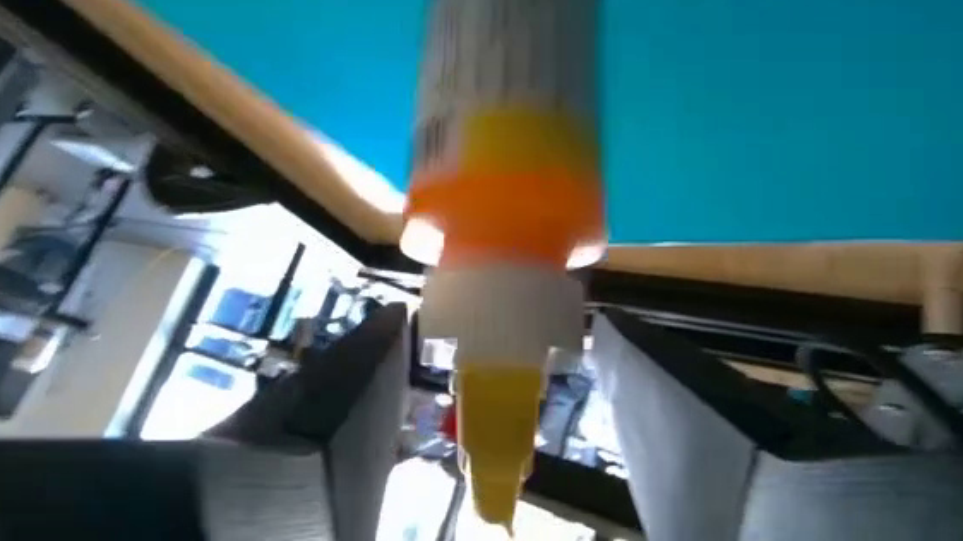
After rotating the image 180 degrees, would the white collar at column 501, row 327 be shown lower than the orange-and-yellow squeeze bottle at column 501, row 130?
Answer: no
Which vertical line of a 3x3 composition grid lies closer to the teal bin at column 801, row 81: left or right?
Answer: right
